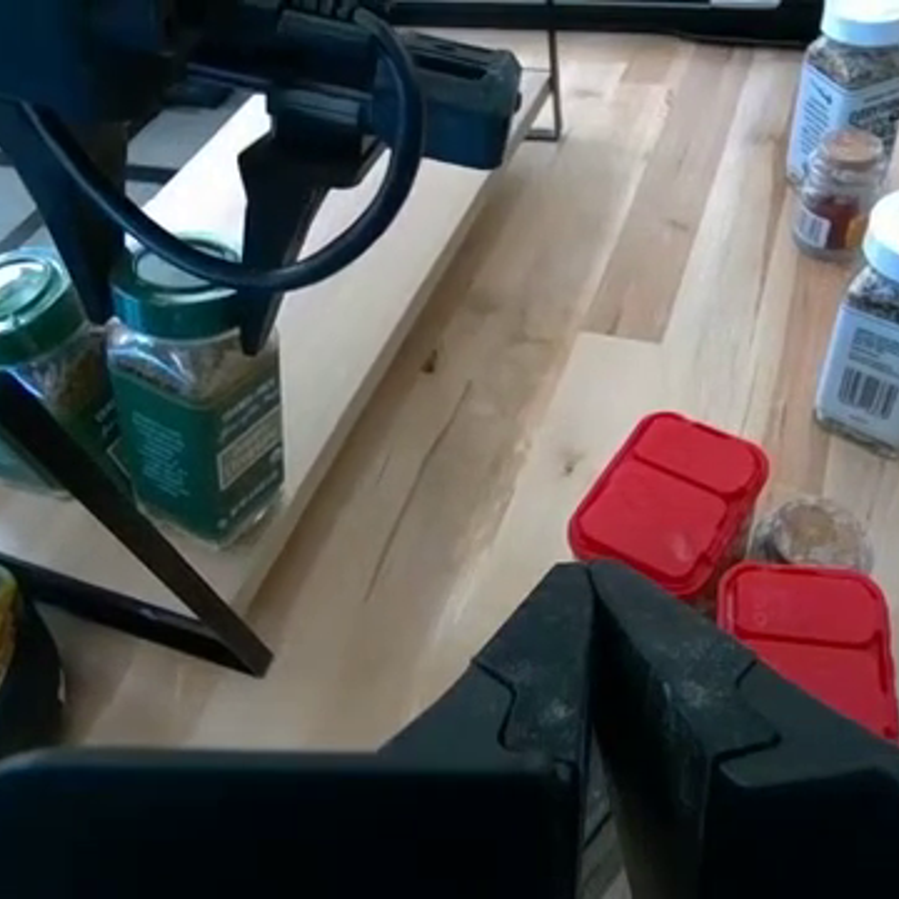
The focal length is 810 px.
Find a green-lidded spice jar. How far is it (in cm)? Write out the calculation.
Location: (193, 390)
Opposite edges: (118, 400), (277, 391)
Span in pixels = sqrt((277 - 118)^2 + (400 - 391)^2) = 159 px
True span ≈ 5.1 cm
Distance = focal length * true span / span in pixels = 810 * 5.1 / 159 = 26.0 cm
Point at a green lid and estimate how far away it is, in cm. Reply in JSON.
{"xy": [11, 315], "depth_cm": 24.9}
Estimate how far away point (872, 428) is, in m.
0.352
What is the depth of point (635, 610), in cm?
8.6
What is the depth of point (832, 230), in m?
0.429
